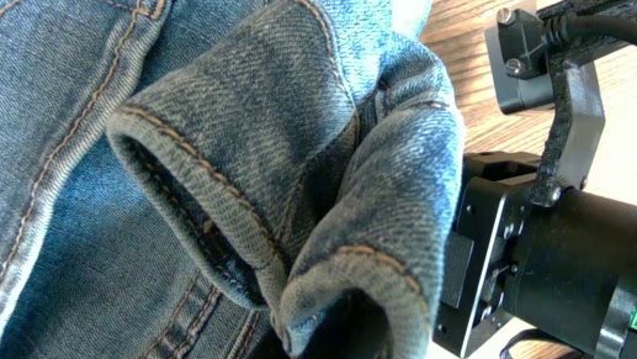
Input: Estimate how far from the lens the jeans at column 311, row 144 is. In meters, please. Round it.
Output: It's about 0.10 m away.
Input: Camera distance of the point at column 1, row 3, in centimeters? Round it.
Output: 18 cm or so.
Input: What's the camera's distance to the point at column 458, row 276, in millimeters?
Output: Somewhere near 134 mm.
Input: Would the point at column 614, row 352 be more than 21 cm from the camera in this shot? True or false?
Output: False.
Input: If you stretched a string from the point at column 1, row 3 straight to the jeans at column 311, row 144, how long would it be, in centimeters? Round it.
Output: roughly 17 cm
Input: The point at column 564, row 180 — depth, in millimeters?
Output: Around 145 mm.
